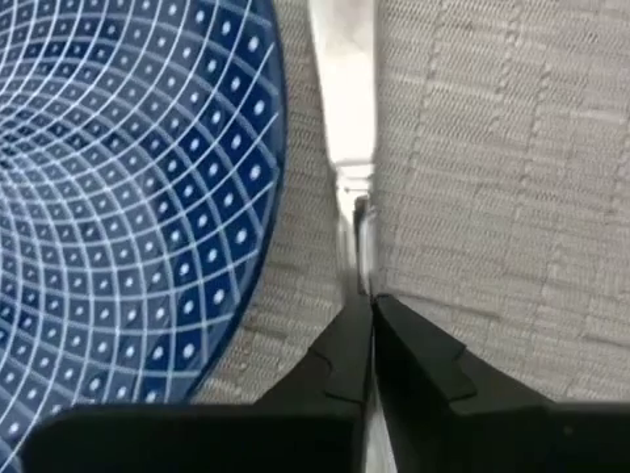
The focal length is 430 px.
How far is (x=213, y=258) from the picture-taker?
4.72 inches

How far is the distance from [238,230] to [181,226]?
0.02 meters

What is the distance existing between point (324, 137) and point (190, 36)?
47mm

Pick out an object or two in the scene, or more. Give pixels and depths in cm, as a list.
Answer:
- table knife (343,79): 11.8 cm

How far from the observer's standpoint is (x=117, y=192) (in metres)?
0.12

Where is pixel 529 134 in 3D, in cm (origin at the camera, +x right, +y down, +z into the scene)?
(6.0, -2.8, 11.7)

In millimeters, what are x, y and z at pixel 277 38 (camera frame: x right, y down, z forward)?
(-11, -56, 120)

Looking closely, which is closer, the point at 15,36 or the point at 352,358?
the point at 352,358

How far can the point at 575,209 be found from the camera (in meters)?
0.12

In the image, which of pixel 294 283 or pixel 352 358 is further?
pixel 294 283

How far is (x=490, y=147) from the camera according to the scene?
0.388ft

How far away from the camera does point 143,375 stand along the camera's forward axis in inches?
4.78

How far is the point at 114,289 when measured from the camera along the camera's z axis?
0.12m

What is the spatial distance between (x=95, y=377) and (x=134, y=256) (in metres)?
0.04

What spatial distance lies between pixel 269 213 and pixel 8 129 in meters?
0.08

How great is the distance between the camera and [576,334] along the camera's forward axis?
0.12m

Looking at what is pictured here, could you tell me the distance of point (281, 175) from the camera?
0.12 m
